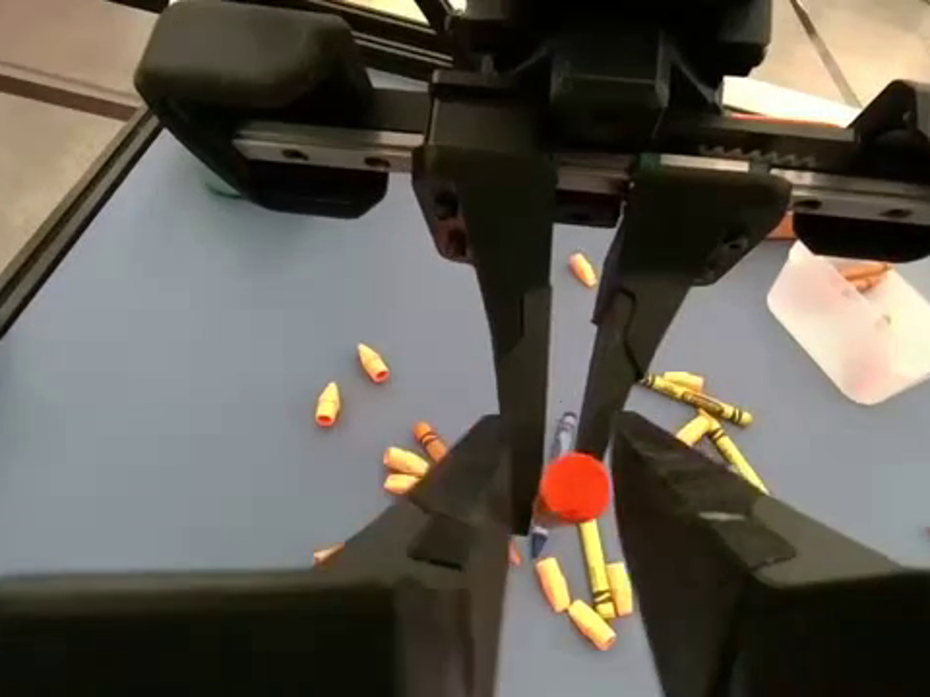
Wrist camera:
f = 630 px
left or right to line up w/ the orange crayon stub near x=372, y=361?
Left!
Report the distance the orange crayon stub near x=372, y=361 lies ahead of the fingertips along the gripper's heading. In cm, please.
Looks like 24.3 cm.
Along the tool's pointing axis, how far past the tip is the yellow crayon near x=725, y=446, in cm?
About 24.8 cm.
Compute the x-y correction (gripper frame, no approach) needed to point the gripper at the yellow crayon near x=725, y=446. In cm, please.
Shift 13.1 cm right and 14.1 cm down.
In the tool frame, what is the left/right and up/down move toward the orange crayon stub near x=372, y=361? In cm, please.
You'd move 8.3 cm left and 8.2 cm down.
